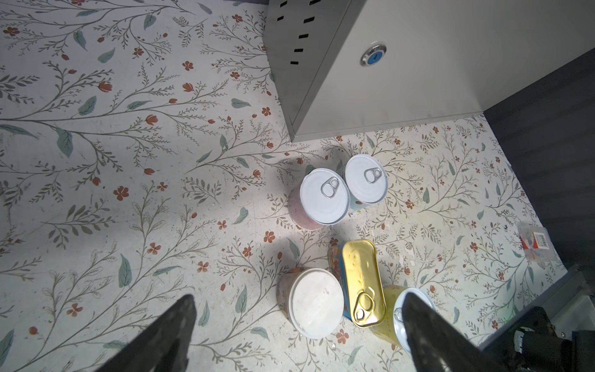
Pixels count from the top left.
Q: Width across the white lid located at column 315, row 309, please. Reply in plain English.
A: From the image, the width of the white lid located at column 315, row 309 is estimated at 2.5 inches.
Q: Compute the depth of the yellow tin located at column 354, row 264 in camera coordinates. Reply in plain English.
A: The camera is separated from the yellow tin located at column 354, row 264 by 11.2 inches.
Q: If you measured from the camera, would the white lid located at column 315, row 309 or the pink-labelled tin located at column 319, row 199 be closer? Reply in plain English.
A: When the white lid located at column 315, row 309 and the pink-labelled tin located at column 319, row 199 are compared by distance to the camera, the closer is the white lid.
